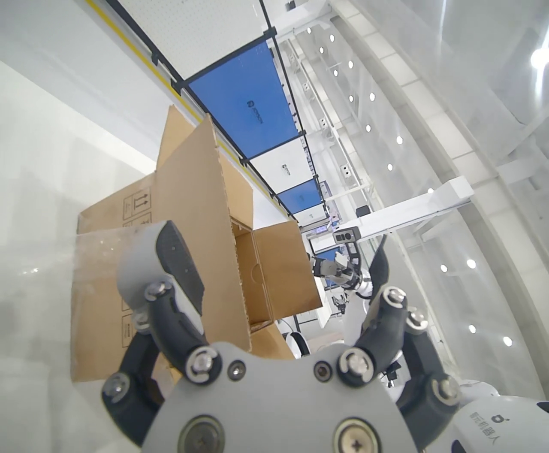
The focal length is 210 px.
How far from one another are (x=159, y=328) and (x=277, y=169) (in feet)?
13.13

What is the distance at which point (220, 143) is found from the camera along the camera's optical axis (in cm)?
281.0

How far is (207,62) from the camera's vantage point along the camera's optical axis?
2001mm

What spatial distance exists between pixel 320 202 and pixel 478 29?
495.3 cm

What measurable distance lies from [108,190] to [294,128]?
3.15 m

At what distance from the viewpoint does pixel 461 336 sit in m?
5.24

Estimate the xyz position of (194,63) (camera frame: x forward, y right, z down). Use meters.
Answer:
(1.978, -0.868, -1.639)

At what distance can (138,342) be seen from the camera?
81 mm

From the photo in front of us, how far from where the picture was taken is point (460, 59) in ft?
13.72

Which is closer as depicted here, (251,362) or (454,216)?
(251,362)

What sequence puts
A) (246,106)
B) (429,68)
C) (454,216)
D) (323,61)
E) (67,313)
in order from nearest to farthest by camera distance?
(67,313) < (246,106) < (429,68) < (454,216) < (323,61)

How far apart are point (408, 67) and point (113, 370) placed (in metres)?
7.94

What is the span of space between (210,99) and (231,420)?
290.1 cm

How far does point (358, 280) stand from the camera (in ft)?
1.64

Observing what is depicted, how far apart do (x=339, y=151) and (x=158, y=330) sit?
762.0cm

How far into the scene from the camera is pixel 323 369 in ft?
0.20

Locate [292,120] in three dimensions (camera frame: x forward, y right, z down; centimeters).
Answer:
(297.3, 18.1, -154.8)

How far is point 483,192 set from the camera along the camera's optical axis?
507.2cm

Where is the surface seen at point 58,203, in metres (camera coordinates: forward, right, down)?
(0.281, -0.326, -0.033)

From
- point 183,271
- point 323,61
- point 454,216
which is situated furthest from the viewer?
point 323,61

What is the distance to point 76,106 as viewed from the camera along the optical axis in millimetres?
1001

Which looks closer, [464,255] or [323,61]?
[464,255]

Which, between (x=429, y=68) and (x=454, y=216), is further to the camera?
(x=454, y=216)
